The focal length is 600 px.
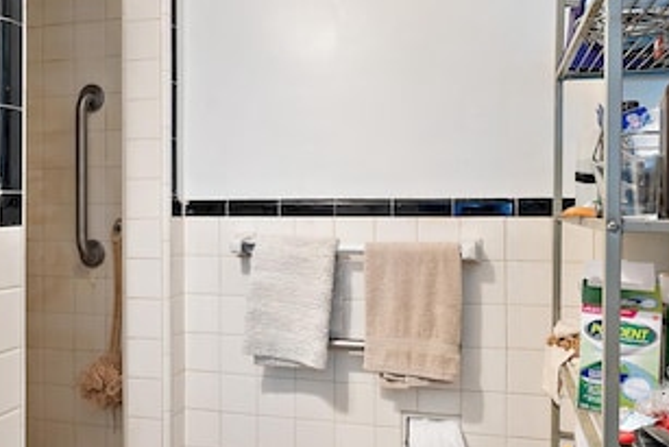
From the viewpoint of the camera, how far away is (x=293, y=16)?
5.81 feet

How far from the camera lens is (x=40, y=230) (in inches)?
86.0

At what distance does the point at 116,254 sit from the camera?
2.12 meters

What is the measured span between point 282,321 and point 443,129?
71cm

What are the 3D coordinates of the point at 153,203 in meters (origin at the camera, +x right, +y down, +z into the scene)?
(-0.54, -0.06, 1.79)

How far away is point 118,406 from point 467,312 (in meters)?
1.26

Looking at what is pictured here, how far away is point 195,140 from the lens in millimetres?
1859

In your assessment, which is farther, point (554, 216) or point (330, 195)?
point (330, 195)

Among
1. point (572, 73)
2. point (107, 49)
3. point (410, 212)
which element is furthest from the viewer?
point (107, 49)

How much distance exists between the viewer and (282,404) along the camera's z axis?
181cm

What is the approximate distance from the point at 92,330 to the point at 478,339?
4.42ft

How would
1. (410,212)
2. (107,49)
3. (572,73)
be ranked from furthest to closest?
(107,49) → (410,212) → (572,73)

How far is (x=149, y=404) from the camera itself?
1.79 metres

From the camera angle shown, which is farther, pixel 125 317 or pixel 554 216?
pixel 125 317

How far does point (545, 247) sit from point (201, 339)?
1047 mm

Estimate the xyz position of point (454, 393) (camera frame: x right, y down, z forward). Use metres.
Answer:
(0.33, 0.47, 1.70)

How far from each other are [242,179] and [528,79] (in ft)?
2.85

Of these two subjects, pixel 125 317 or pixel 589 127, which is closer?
pixel 589 127

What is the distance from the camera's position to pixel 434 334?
163 centimetres

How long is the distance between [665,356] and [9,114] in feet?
4.12

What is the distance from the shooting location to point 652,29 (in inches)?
44.2

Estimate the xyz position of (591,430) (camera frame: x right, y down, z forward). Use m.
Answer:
(0.39, 0.31, 0.95)

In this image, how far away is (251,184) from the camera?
183 centimetres
